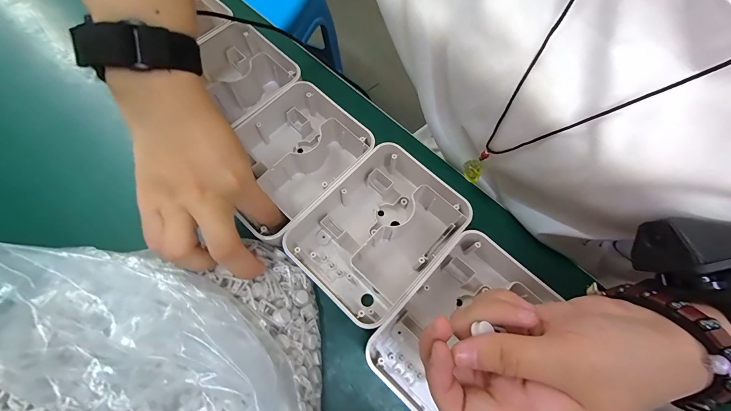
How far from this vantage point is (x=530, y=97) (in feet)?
0.646

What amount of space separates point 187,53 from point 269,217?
119 mm

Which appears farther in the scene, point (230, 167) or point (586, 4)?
point (230, 167)

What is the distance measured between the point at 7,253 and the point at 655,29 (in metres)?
0.369

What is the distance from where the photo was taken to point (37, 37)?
35.6 centimetres

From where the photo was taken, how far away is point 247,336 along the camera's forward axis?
0.172 meters

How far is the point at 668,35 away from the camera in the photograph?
14.4 centimetres

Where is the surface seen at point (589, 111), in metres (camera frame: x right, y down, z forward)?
(0.124, -0.052, 0.177)

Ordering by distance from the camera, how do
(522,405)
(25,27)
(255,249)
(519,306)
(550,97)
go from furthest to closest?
1. (25,27)
2. (255,249)
3. (550,97)
4. (519,306)
5. (522,405)

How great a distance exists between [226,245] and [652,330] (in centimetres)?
21.9

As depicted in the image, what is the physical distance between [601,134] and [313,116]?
23.9 cm

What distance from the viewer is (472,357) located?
0.153 metres

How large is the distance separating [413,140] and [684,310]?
9.23 inches

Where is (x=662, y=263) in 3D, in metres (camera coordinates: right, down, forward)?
(0.156, 0.030, 0.168)

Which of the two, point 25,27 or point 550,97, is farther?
point 25,27

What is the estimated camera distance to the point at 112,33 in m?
0.181

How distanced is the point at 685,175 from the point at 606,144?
36mm

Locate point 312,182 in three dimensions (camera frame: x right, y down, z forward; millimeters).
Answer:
(-49, -22, 299)

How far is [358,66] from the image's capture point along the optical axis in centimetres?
126.8

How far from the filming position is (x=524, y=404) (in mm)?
145

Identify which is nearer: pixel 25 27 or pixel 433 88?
pixel 433 88

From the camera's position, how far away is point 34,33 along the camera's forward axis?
356 mm

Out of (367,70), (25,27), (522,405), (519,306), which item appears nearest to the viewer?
(522,405)
